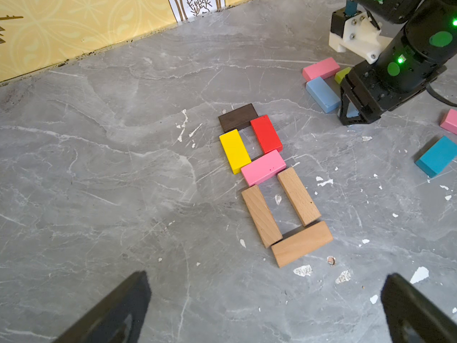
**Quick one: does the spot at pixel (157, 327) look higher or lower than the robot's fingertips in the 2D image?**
The spot at pixel (157, 327) is lower in the 2D image.

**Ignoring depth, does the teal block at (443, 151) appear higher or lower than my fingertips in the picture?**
In the picture, the teal block at (443, 151) appears higher than the fingertips.

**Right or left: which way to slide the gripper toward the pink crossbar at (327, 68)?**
Right!

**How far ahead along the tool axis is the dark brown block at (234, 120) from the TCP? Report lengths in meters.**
0.299 m more.

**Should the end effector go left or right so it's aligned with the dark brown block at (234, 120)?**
For the dark brown block at (234, 120), it's left.

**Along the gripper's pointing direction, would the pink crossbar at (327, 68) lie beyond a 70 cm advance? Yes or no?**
no

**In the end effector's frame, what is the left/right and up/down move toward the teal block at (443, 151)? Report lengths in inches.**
To line the gripper up with the teal block at (443, 151) in its own frame, it should move 10.2 in to the right and 2.7 in down.

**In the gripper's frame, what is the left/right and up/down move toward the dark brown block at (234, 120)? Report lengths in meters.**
It's 0.043 m to the left and 0.046 m down.

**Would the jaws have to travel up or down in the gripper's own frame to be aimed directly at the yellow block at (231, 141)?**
For pointing at the yellow block at (231, 141), the required vertical shift in the gripper frame is down.

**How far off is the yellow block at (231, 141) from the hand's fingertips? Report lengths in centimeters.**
27.9 cm away.

